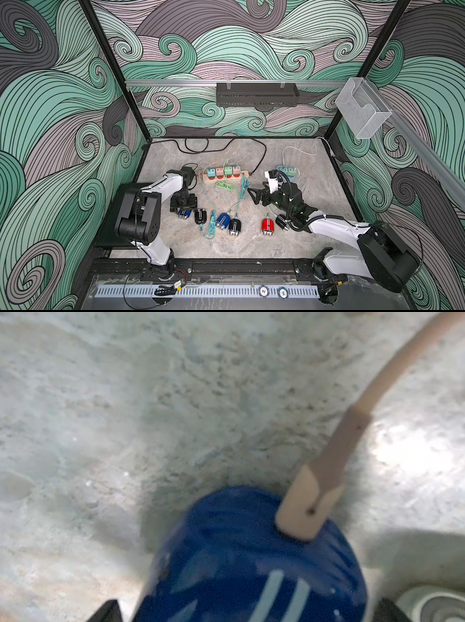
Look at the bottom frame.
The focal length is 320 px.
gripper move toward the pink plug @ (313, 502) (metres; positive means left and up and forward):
(-0.017, +0.034, +0.004)
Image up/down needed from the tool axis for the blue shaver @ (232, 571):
up
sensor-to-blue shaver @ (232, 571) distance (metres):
0.075
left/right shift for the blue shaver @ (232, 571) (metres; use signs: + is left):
+0.004
